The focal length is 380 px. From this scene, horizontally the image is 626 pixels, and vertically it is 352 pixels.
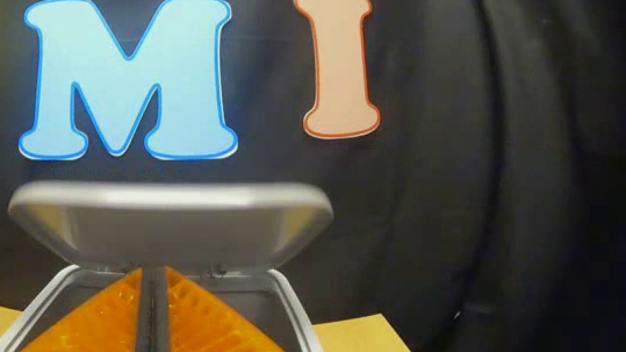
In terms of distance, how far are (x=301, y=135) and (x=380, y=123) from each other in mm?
162

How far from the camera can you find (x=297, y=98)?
606 millimetres

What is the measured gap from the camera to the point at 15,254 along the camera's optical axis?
47.4 cm

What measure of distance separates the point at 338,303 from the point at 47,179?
60.7cm

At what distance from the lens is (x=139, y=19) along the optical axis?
1.582 feet

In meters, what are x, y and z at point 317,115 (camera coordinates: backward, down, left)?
(-0.624, -0.113, -0.010)

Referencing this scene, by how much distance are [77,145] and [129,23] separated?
239 millimetres

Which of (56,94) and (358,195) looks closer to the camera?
(56,94)

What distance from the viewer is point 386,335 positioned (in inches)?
24.54

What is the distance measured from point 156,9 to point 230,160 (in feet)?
0.993

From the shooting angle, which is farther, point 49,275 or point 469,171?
point 469,171

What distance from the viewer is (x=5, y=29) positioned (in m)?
0.394

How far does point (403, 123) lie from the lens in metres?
0.699

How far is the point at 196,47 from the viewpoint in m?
0.519

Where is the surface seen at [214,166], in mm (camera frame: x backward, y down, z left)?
(-567, -16, 154)

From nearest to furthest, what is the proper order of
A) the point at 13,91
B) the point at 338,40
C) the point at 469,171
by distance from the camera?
1. the point at 13,91
2. the point at 338,40
3. the point at 469,171

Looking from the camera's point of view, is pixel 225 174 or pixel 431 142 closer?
pixel 225 174

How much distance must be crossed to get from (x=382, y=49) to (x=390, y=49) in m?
0.020

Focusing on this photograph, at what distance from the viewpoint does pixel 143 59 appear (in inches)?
19.22

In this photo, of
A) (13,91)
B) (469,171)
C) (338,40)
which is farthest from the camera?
(469,171)

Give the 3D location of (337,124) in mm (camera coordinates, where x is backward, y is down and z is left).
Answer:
(-641, -97, -44)

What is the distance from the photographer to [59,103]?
17.68 inches

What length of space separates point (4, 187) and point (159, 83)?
1.093 ft
